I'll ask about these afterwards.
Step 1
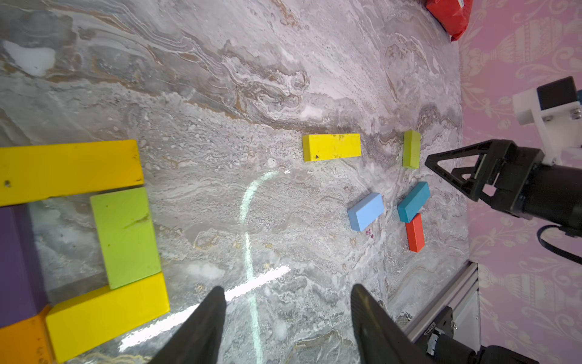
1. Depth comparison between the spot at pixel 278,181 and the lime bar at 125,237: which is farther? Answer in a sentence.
That's the spot at pixel 278,181.
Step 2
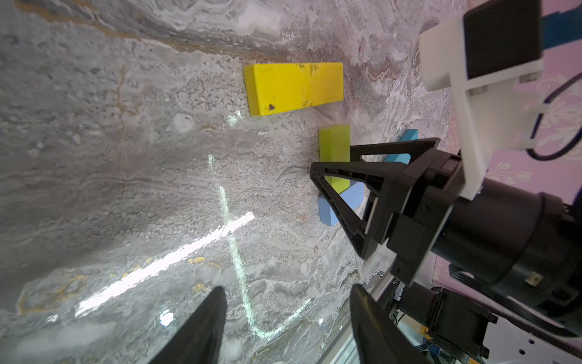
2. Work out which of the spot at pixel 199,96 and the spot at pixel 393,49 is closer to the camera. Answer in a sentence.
The spot at pixel 199,96 is closest.
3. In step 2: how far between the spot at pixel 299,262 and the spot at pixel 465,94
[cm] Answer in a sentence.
It comes to 17.7 centimeters.
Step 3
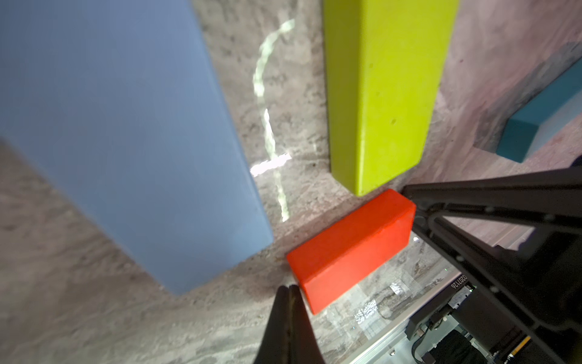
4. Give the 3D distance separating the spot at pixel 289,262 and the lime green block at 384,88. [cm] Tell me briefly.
Straight line: 6.8 centimeters.
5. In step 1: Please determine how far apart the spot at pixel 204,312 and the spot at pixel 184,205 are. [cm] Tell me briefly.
About 11.5 centimeters, straight-line.
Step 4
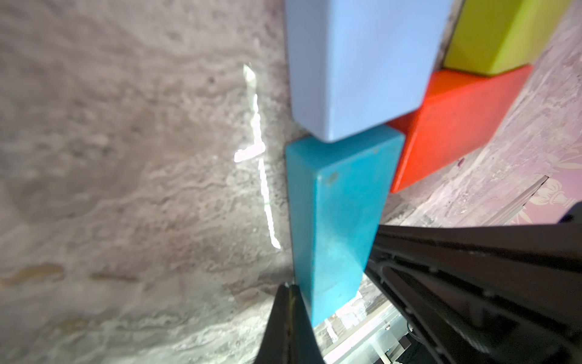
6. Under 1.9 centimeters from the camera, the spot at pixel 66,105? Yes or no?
No.
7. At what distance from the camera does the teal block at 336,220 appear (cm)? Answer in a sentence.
It's about 5.8 centimeters away.
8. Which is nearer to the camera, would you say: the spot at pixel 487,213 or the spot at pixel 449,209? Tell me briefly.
The spot at pixel 449,209, it seems.
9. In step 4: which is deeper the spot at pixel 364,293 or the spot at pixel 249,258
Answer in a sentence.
I think the spot at pixel 364,293.
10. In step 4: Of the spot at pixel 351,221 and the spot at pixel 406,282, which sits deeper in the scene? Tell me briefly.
Probably the spot at pixel 406,282.
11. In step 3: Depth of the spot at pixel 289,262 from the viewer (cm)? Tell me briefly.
8.5 centimeters from the camera.
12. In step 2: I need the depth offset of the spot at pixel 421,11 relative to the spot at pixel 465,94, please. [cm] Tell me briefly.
Approximately 17.9 centimeters.
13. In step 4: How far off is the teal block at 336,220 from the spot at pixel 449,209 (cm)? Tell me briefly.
About 16.3 centimeters apart.
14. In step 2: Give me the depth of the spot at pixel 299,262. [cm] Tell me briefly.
20.8 centimeters or so.
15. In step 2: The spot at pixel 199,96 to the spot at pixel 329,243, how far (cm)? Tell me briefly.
Somewhere around 19.2 centimeters.
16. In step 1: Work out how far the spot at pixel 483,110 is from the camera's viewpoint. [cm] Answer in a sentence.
That's 53.5 centimeters.
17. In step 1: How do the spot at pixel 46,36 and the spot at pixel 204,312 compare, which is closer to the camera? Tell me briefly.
The spot at pixel 204,312, by the look of it.
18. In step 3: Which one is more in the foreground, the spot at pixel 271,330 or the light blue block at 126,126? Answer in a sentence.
The light blue block at 126,126 is nearer.
